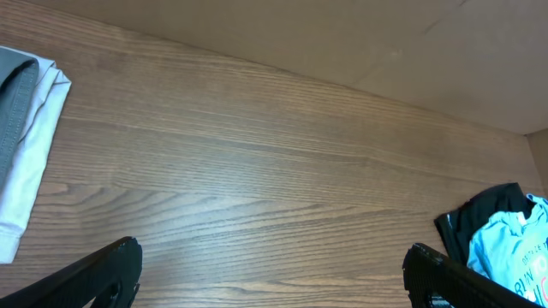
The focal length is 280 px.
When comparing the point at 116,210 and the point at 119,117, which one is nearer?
the point at 116,210

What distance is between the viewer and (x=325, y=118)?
0.55 meters

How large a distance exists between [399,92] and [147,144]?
528mm

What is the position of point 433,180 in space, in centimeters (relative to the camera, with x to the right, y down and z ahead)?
(35.9, 5.9, 62.7)

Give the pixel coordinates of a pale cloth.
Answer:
(35, 146)

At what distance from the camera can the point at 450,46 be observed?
46.6 cm

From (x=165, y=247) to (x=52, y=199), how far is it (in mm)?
146

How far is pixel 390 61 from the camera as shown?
50.9 centimetres

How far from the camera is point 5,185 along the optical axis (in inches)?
12.12

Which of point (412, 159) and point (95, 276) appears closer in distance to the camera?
point (95, 276)

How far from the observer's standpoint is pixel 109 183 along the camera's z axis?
363mm

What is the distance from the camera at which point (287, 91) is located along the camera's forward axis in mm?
531

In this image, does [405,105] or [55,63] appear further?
[405,105]

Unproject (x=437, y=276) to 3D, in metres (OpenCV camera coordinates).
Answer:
(0.045, 0.034, 0.076)

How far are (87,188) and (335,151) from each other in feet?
1.32

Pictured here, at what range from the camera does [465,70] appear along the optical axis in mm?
534

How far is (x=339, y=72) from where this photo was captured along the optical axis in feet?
1.79

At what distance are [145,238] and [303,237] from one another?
0.773ft
